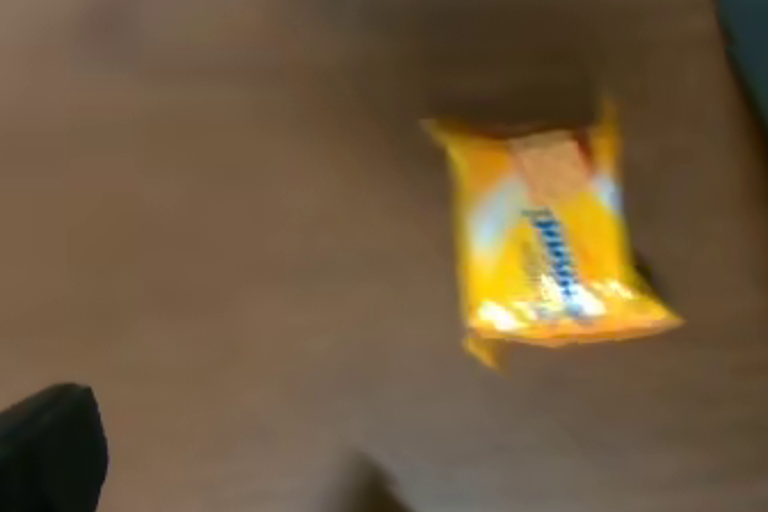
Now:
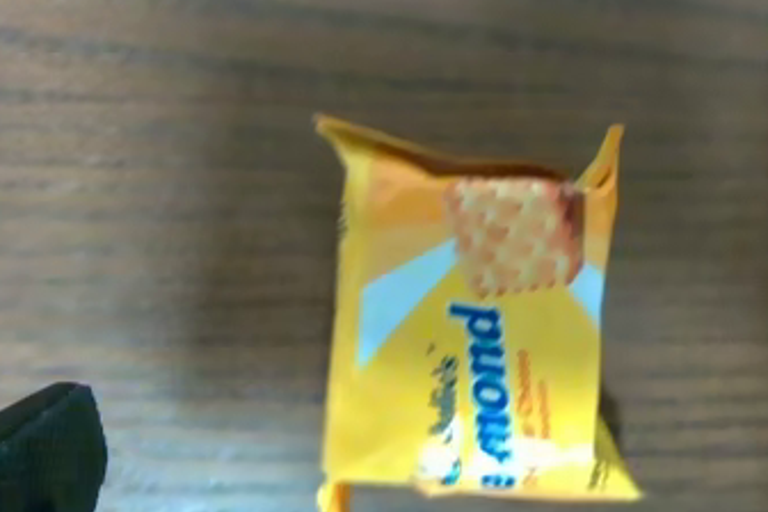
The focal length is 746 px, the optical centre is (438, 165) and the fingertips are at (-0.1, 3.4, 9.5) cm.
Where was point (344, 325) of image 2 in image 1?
[461, 242]
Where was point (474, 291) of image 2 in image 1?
[533, 201]
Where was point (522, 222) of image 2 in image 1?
[555, 157]
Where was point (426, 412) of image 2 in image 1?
[522, 276]
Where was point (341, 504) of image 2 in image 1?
[492, 354]
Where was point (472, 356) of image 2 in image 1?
[540, 238]
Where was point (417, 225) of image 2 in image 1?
[492, 171]
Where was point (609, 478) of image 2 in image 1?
[651, 309]
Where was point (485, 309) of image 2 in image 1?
[541, 209]
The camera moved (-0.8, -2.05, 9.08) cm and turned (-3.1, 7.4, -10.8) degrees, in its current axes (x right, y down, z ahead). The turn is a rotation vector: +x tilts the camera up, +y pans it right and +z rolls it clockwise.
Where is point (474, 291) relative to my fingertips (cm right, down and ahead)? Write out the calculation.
Same point in image 1: (533, 201)
Lens distortion: small
With the camera's turn undone = (533, 201) rotated by (3.1, -7.4, 10.8) degrees = (432, 169)
Parallax in y = 169 - 291 = -122 px
Pixels from centre = 169 - 165 = 4 px
Depth = (focal length * move down - pixels from centre * move ahead) / parallax = (746 * (-2.05) - 4 * 9.08) / (-122) = (-1529.3 - 36.32) / (-122) = -1565.62 / (-122) = 12.8 cm
Right of the camera = (x - centre x) * depth / focal length = (474 - 438) * 12.8 / 746 = 0.6 cm
Down from the camera = (y - centre y) * depth / focal length = (291 - 165) * 12.8 / 746 = 2.2 cm
From the fingertips = (right, down, depth) - fingertips = (0.6, 2.2, 12.8) - (-0.1, 3.4, 9.5) = (0.7, -1.2, 3.3) cm
Would closing now pinch that exact spot? no
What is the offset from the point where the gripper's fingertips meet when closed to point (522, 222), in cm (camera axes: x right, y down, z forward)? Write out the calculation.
Same point in image 1: (555, 157)
Lens distortion: small
With the camera's turn undone = (555, 157) rotated by (3.1, -7.4, 10.8) degrees = (462, 130)
Parallax in y = 130 - 222 = -92 px
Pixels from centre = 130 - 165 = -35 px
Depth = (focal length * move down - pixels from centre * move ahead) / parallax = (746 * (-2.05) - (-35) * 9.08) / (-92) = (-1529.3 - (-317.8)) / (-92) = -1211.5 / (-92) = 13.2 cm
Right of the camera = (x - centre x) * depth / focal length = (522 - 438) * 13.2 / 746 = 1.5 cm
Down from the camera = (y - centre y) * depth / focal length = (222 - 165) * 13.2 / 746 = 1.0 cm
From the fingertips = (right, down, depth) - fingertips = (1.5, 1.0, 13.2) - (-0.1, 3.4, 9.5) = (1.6, -2.4, 3.7) cm
Would closing now pinch that exact spot? no
